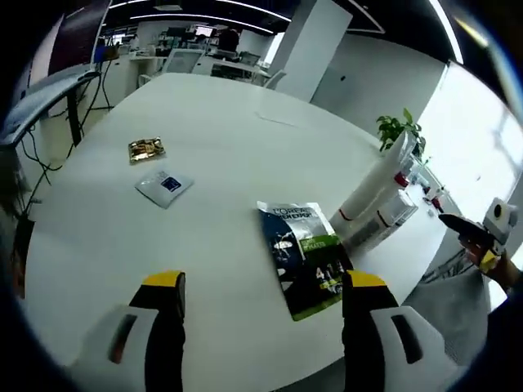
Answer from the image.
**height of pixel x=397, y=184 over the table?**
4.7 in

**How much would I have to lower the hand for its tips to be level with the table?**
2.2 in

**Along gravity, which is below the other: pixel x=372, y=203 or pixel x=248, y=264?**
pixel x=248, y=264

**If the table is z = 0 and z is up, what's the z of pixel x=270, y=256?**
0.0 in

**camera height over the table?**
6.9 in

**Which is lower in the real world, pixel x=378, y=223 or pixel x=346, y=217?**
pixel x=346, y=217

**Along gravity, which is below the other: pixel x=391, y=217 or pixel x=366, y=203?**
pixel x=366, y=203

